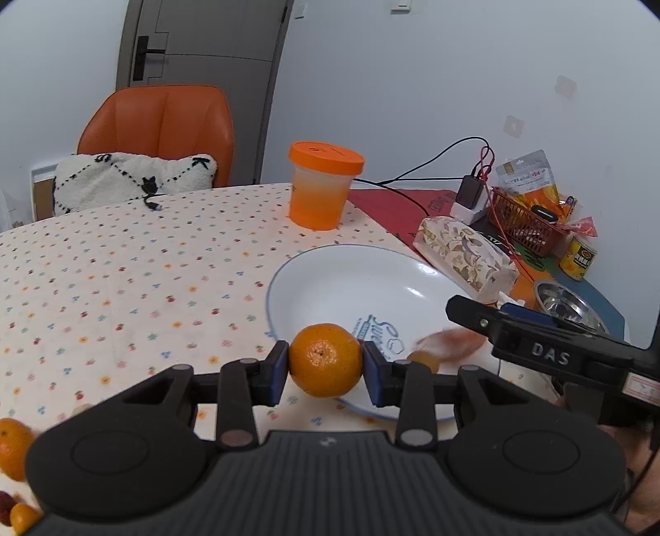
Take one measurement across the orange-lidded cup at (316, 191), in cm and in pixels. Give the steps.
Real size ≈ 12.3 cm
Edges: (307, 228), (330, 143)
Size in pixels = √((330 − 307)² + (228 − 143)²) = 88 px
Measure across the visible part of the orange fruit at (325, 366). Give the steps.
Real size ≈ 3.5 cm
Edges: (325, 323), (325, 397)
Size in pixels = 397 − 323 = 74 px
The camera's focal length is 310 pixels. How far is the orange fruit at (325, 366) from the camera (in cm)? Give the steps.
Distance = focal length × real size / size in pixels = 310 × 3.5 / 74 = 14.7 cm
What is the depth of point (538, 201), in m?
0.588
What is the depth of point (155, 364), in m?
0.197
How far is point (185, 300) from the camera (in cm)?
25.8
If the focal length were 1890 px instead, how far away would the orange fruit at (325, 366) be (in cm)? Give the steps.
Distance = focal length × real size / size in pixels = 1890 × 3.5 / 74 = 89.4 cm
